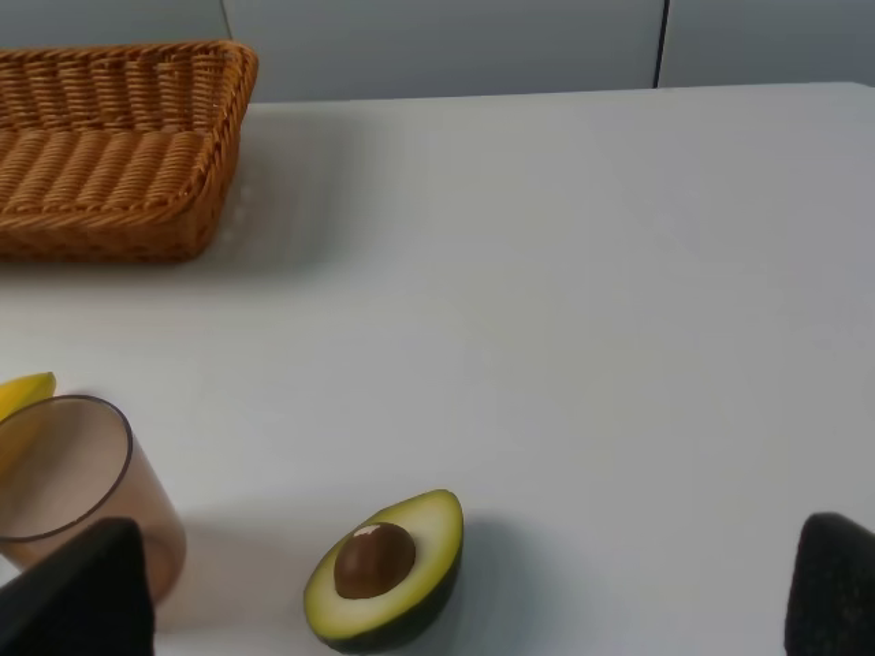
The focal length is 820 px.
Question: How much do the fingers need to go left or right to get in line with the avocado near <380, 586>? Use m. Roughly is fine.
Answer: 0.03 m left

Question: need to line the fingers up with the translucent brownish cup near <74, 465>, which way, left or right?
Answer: Left

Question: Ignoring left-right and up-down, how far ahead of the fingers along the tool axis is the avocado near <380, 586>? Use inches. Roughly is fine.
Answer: 7 in

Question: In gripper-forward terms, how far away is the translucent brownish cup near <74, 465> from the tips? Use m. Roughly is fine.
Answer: 0.22 m

